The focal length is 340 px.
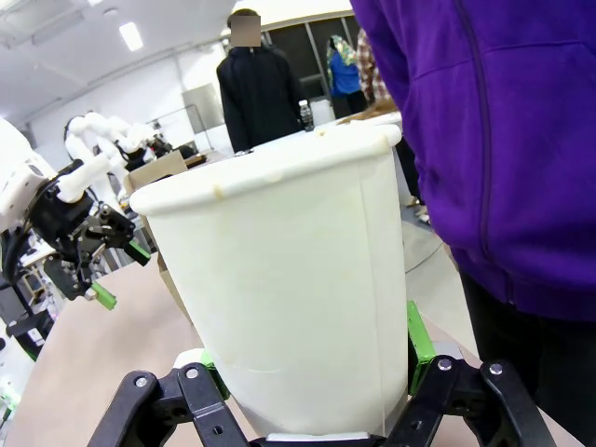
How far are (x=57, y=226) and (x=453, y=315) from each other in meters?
1.600

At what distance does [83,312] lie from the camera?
60.3cm

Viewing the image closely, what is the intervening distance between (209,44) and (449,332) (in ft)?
20.174

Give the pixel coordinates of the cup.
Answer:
(290, 308)

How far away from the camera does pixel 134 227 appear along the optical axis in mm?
455

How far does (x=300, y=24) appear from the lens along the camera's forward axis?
18.980 ft

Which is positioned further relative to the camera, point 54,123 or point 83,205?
point 54,123

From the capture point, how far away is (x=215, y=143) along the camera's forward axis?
19.568 ft

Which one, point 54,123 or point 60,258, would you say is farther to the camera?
point 54,123

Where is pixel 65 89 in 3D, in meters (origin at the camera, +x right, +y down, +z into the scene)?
(-3.872, -2.360, 4.356)

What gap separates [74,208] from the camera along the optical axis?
357mm

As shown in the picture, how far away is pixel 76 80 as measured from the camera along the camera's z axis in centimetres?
423.0

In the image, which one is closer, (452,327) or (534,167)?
(534,167)

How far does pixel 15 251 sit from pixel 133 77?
6202 mm

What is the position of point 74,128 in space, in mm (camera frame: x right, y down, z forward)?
(-1332, -618, 1654)

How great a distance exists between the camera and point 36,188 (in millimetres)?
325

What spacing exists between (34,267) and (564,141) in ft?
8.136

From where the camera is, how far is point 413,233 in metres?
2.311
